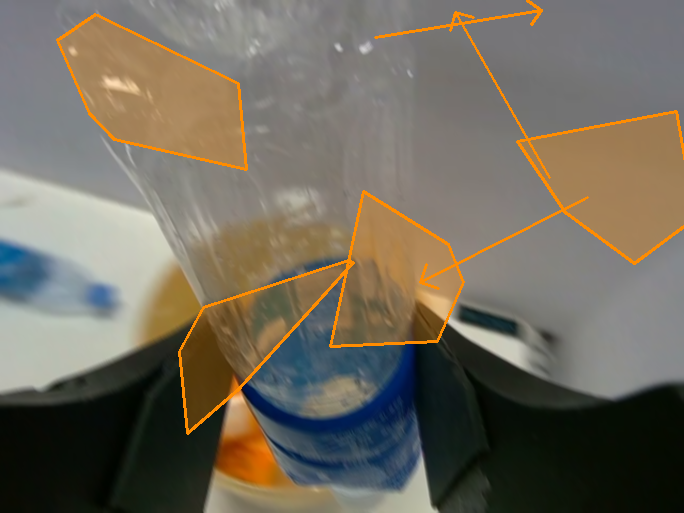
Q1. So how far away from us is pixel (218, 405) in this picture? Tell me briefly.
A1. I'd estimate 122 millimetres.

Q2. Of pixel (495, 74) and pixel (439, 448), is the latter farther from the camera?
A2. no

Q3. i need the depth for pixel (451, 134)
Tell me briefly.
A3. Maybe 442 millimetres.

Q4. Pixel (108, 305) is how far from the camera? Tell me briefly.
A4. Roughly 554 millimetres from the viewpoint.

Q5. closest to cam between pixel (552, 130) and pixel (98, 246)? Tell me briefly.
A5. Pixel (552, 130), it seems.

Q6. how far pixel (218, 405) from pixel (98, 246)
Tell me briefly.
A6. ~618 millimetres

